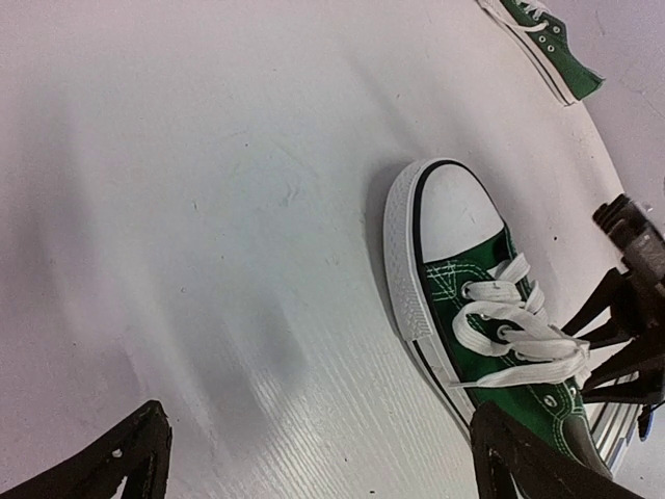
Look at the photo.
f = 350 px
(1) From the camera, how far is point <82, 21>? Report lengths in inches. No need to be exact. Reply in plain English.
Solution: That's 6 in.
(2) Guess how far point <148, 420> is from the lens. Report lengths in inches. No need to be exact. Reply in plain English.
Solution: I'd estimate 3 in.
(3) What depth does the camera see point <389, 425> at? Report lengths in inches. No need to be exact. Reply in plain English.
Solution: I'd estimate 7 in.
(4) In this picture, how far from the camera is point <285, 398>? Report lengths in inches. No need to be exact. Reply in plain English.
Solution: About 6 in from the camera.
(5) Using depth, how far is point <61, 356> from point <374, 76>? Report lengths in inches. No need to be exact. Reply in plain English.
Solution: ~10 in
